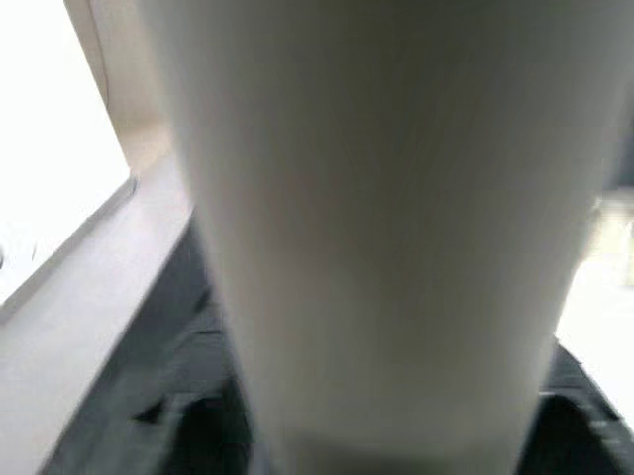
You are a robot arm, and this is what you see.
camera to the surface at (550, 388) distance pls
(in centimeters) 6.1
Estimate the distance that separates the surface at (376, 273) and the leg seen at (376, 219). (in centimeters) 0.7
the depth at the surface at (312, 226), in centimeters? 4.3
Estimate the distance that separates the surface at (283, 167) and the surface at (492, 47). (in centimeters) 2.2
